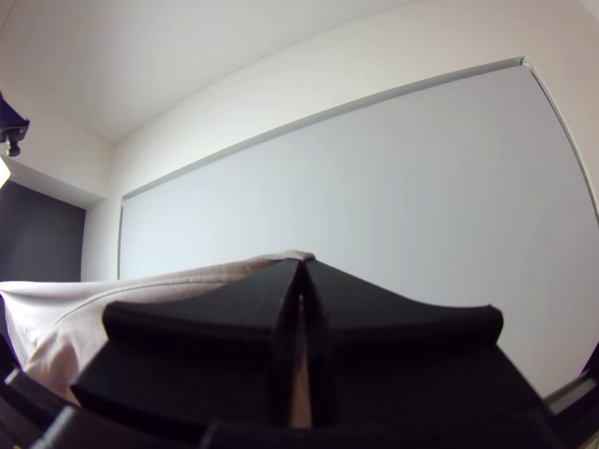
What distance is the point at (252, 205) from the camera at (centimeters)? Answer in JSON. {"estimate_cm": 86.7}
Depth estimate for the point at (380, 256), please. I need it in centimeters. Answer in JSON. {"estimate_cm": 68.4}
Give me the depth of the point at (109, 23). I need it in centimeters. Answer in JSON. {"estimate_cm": 70.5}
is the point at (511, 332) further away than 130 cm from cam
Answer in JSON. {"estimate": false}
